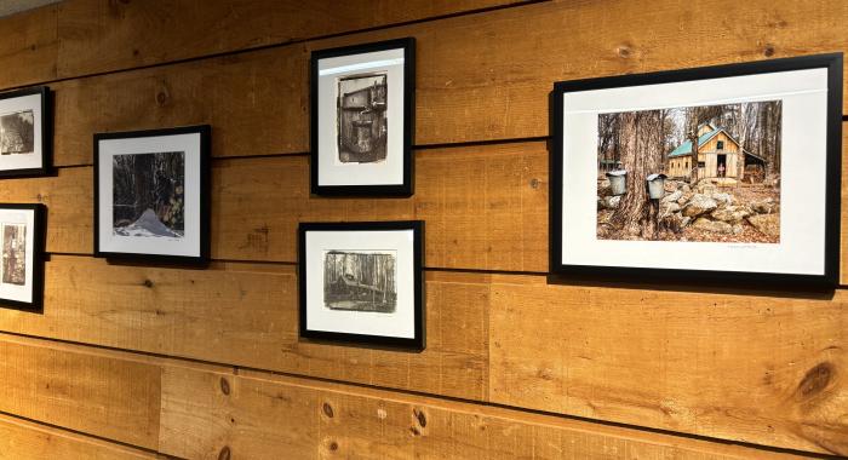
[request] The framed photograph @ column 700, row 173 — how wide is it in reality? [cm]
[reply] approximately 60.5 centimeters
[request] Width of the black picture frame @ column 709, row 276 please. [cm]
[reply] approximately 59.5 centimeters
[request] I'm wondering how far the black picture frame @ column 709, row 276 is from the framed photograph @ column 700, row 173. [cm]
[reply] approximately 21.8 centimeters
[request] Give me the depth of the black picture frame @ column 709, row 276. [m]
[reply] approximately 1.937 meters
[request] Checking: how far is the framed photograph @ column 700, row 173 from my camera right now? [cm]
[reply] approximately 195.0 centimeters
